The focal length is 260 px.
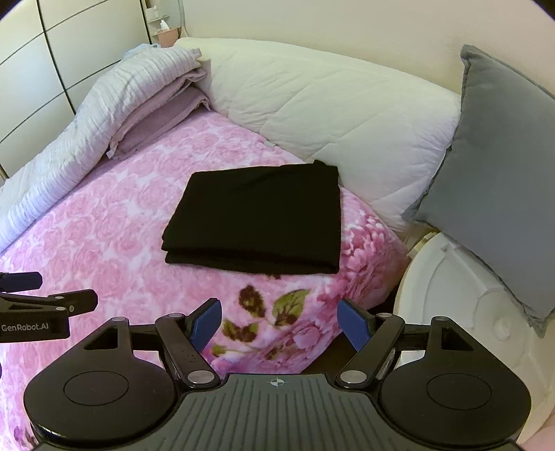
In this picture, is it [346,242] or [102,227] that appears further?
[102,227]

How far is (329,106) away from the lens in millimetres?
521

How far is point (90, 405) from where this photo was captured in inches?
1.53

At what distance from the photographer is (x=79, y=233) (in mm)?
640

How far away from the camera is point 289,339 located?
44.2 cm

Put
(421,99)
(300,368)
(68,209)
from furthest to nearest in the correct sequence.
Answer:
(68,209) > (300,368) > (421,99)

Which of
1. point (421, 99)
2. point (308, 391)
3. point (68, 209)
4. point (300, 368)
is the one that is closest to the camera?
point (308, 391)

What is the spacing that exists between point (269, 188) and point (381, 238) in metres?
0.258

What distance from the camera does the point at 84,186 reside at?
0.780 meters

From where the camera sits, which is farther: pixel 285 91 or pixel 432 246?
pixel 285 91

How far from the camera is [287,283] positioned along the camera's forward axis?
1.498 ft

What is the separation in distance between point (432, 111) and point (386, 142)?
119 mm

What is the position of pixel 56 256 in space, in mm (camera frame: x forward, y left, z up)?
(596, 660, -46)

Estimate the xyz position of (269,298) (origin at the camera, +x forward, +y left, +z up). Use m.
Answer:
(0.444, 0.002, -0.099)

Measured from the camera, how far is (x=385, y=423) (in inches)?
1.60

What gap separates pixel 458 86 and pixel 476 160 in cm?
21.9

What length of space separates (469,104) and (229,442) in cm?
54.5

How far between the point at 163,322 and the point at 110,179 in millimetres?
910

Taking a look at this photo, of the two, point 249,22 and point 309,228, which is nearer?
point 309,228

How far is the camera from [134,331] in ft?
0.266

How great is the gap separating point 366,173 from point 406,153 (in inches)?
4.07

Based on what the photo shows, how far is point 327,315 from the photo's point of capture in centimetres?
47.9

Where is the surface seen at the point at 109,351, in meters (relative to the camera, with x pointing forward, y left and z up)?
(0.061, 0.048, -0.033)
